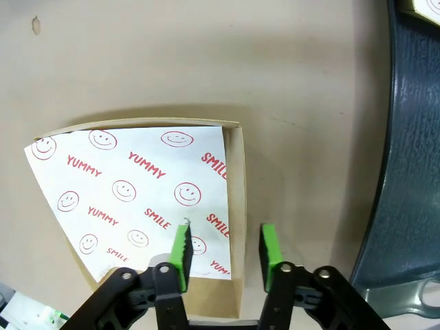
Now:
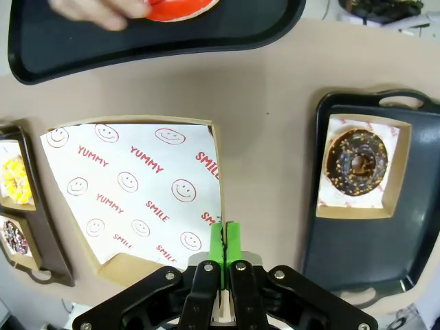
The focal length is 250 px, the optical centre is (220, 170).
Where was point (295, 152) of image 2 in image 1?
out of view
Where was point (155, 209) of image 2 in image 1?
moved
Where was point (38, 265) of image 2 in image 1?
out of view
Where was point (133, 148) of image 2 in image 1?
moved
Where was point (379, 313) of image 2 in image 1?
out of view
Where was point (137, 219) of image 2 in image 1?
moved
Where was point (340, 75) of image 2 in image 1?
out of view
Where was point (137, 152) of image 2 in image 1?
moved
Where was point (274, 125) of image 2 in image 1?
out of view
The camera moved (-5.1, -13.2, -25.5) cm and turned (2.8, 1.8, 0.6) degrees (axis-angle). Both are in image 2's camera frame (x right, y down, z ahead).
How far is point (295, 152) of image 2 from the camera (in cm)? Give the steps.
Same point in image 1: out of view, so can't triangulate
Depth ~ 34.4 cm
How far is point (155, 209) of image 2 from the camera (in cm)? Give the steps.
Same point in image 1: it moved, so can't triangulate
Depth ~ 17.2 cm
